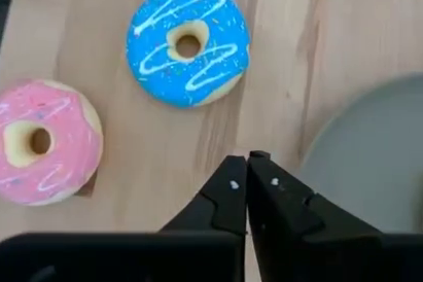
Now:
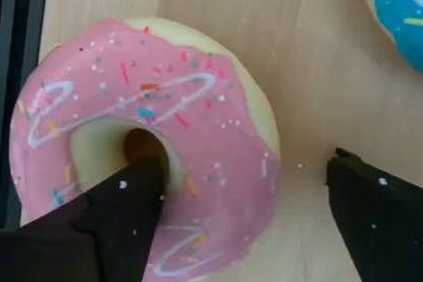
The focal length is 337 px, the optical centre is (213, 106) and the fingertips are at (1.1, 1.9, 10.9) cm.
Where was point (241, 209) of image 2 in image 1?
[79, 153]
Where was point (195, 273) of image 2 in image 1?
[59, 187]
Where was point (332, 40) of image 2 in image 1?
[128, 89]
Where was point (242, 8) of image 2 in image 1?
[91, 75]
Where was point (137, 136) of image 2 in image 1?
[39, 137]
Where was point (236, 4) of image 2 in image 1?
[88, 74]
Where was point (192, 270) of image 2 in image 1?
[58, 185]
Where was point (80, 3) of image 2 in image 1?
[15, 73]
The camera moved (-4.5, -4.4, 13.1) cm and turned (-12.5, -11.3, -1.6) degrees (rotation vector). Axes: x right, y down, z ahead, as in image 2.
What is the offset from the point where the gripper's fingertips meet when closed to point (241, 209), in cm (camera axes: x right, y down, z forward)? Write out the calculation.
In image 1: (79, 153)
Lens distortion: small
Corrected for the turn = (79, 153) rotated by (12.5, 11.3, 1.6) degrees = (152, 76)
Parallax in y = 76 - 209 = -133 px
Pixels from centre = 76 - 106 = -30 px
Depth = (focal length · move down - pixels from centre · move ahead) / parallax = (337 · (-4.4) - (-30) · 13.1) / (-133) = (-1482.8 - (-393)) / (-133) = -1089.8 / (-133) = 8.2 cm
Right of the camera = (x - centre x) · depth / focal length = (241 - 213) · 8.2 / 337 = 0.7 cm
Down from the camera = (y - centre y) · depth / focal length = (209 - 106) · 8.2 / 337 = 2.5 cm
From the fingertips = (right, down, depth) - fingertips = (0.7, 2.5, 8.2) - (1.1, 1.9, 10.9) = (-0.4, 0.6, -2.7) cm
Between the fingers? maybe
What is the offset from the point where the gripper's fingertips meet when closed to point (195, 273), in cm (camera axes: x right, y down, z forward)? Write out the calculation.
In image 1: (59, 187)
Lens distortion: small
Corrected for the turn = (59, 187) rotated by (12.5, 11.3, 1.6) degrees = (136, 106)
Parallax in y = 106 - 273 = -167 px
Pixels from centre = 106 - 106 = 0 px
Depth = (focal length · move down - pixels from centre · move ahead) / parallax = (337 · (-4.4) - 0 · 13.1) / (-167) = (-1482.8 - 0) / (-167) = -1482.8 / (-167) = 8.9 cm
Right of the camera = (x - centre x) · depth / focal length = (195 - 213) · 8.9 / 337 = -0.5 cm
Down from the camera = (y - centre y) · depth / focal length = (273 - 106) · 8.9 / 337 = 4.4 cm
From the fingertips = (right, down, depth) - fingertips = (-0.5, 4.4, 8.9) - (1.1, 1.9, 10.9) = (-1.6, 2.5, -2.0) cm
Between the fingers? maybe
